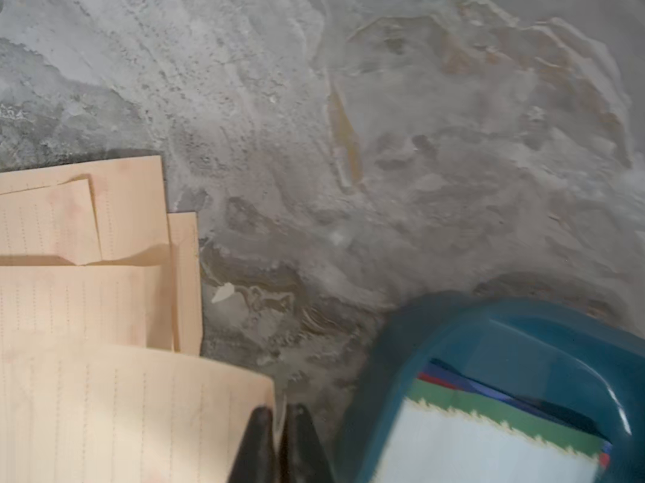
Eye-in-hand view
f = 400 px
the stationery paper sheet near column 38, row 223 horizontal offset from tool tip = 12.0 centimetres to the left
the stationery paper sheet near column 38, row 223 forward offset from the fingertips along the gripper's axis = 10.7 centimetres
